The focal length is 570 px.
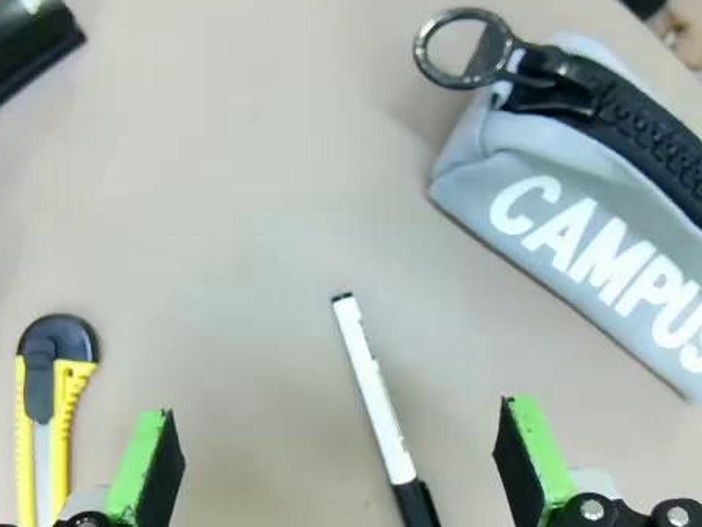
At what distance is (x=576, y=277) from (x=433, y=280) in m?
0.070

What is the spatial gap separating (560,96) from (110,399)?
8.71 inches

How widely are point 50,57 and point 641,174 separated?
0.866ft

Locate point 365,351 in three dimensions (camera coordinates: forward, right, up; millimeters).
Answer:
(243, 6, -38)

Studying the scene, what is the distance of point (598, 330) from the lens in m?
0.275

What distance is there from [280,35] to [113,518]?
0.764ft

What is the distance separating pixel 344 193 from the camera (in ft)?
0.843

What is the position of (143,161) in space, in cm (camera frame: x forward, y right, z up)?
(24.1, -9.3, 4.6)

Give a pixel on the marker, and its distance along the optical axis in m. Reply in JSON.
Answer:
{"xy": [388, 435], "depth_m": 0.241}

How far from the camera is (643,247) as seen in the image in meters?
0.237

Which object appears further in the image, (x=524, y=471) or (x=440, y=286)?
(x=440, y=286)

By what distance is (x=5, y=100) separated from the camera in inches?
9.04

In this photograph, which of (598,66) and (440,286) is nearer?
(598,66)

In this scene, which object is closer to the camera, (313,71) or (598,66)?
(598,66)

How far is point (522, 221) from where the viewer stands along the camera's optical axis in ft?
0.808

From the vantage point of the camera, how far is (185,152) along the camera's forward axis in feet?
0.804

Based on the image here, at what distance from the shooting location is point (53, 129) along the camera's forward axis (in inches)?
9.22

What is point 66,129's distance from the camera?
0.773 feet
